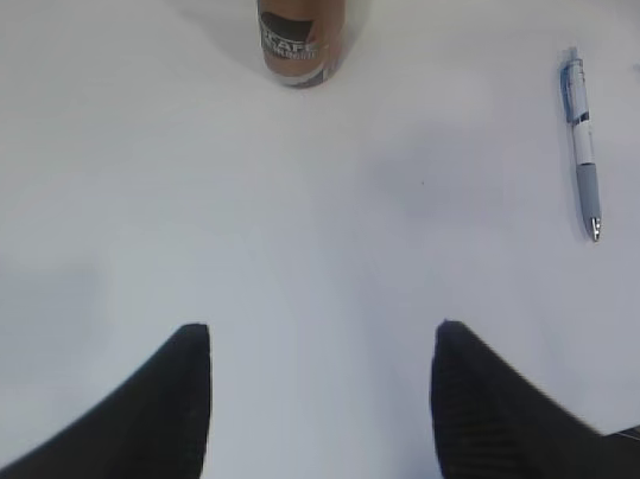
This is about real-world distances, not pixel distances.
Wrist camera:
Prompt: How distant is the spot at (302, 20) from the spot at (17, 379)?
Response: 11.5 inches

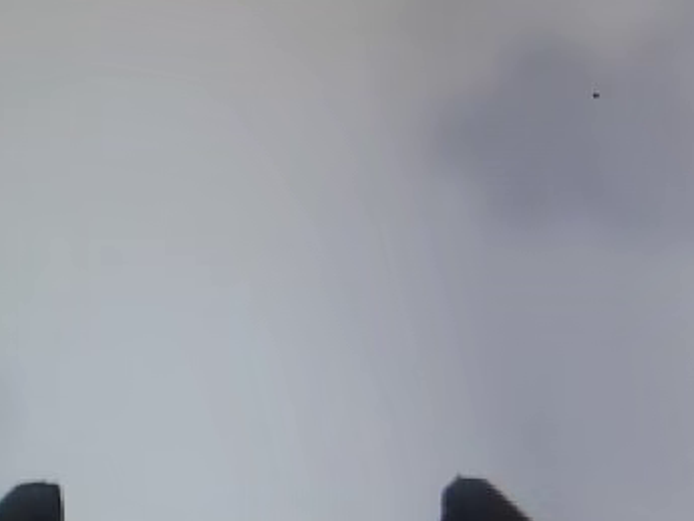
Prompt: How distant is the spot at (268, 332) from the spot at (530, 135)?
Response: 5.0 inches

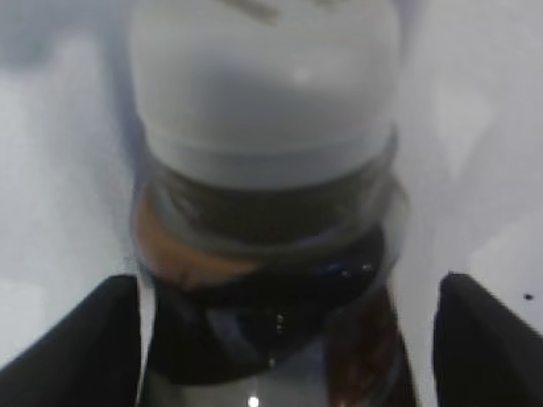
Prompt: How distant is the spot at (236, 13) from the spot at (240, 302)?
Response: 1.4 inches

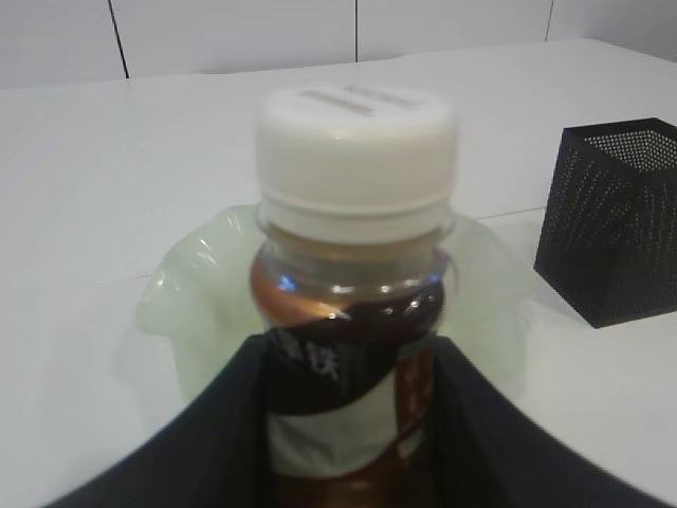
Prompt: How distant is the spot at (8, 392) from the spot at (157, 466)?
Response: 11.6 inches

